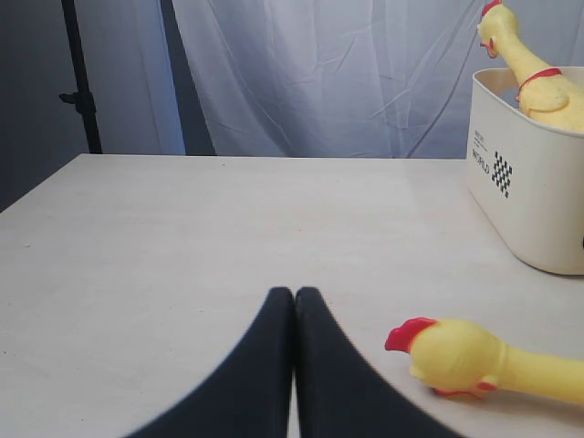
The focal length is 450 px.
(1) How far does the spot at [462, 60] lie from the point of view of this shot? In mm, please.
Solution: 741 mm
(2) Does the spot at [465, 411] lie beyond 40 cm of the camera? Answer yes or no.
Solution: no
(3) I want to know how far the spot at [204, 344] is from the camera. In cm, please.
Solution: 37.0 cm
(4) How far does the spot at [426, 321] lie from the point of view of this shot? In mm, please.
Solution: 312 mm
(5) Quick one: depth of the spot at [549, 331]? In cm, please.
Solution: 37.1 cm
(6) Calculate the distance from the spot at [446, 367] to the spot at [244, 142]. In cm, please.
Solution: 74.7 cm
